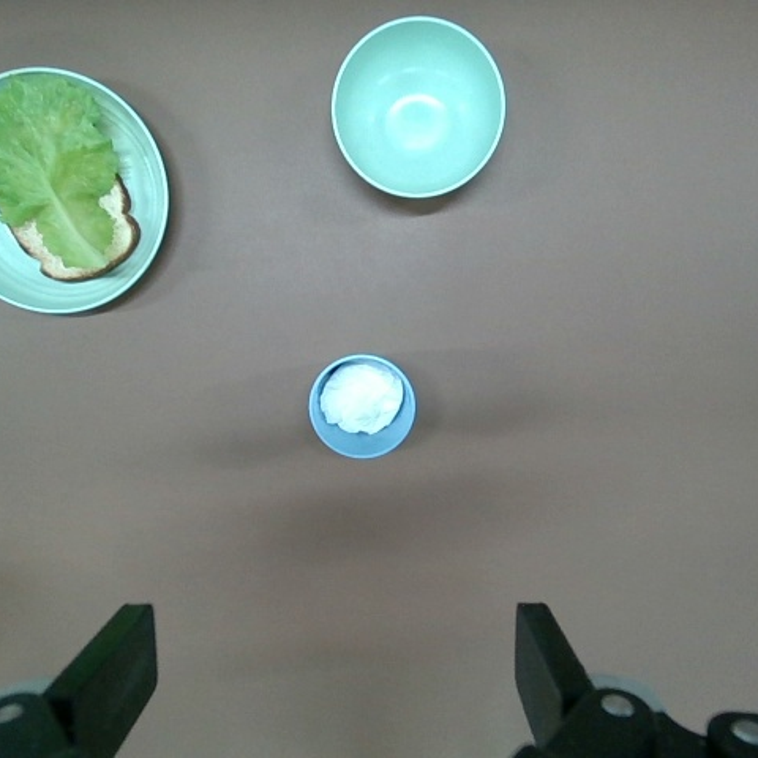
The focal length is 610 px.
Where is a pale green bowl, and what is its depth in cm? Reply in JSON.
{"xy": [419, 93], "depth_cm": 50.9}
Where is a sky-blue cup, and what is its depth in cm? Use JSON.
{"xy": [356, 446], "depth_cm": 52.8}
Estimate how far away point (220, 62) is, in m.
0.512
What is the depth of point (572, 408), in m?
0.556
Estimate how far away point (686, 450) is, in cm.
56.1
